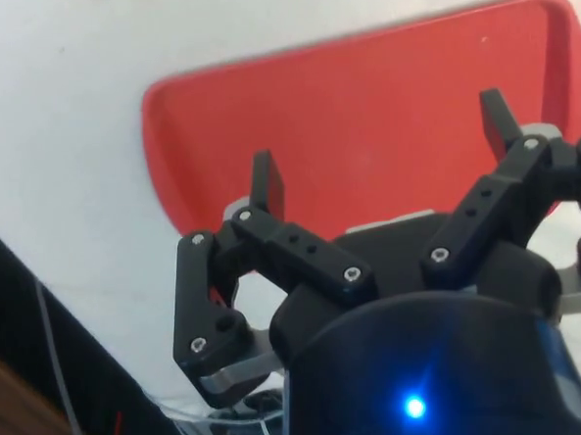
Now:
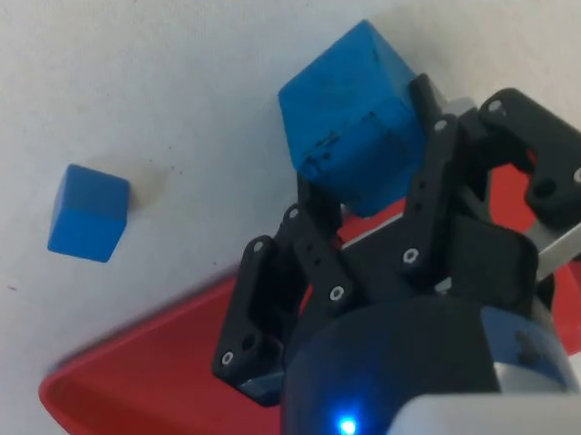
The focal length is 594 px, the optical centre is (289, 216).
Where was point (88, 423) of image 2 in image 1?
[161, 143]
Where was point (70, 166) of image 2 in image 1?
out of view
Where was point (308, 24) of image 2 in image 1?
out of view
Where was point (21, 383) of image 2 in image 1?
[123, 91]
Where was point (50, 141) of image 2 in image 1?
out of view
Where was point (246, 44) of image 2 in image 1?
out of view
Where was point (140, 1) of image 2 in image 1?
out of view
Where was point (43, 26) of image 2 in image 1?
out of view
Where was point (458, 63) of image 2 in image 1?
out of view
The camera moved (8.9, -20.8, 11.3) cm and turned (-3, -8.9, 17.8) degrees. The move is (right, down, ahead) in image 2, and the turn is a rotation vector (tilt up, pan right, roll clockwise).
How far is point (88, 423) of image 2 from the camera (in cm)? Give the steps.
In image 1: (161, 143)
Lens distortion: small
With the camera's turn undone = (161, 143) rotated by (3, 8.9, -17.8) degrees = (233, 142)
Disparity in y = 142 - 423 = -281 px
Pixels from centre = 142 - 216 = -74 px
Depth = (focal length * move down - pixels from centre * move ahead) / disparity = (594 * (-20.8) - (-74) * 11.3) / (-281) = (-12355.2 - (-836.2)) / (-281) = -11519 / (-281) = 41.0 cm
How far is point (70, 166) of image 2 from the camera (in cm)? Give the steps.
In image 1: out of view, so can't triangulate
Depth by eye ~ 27.1 cm
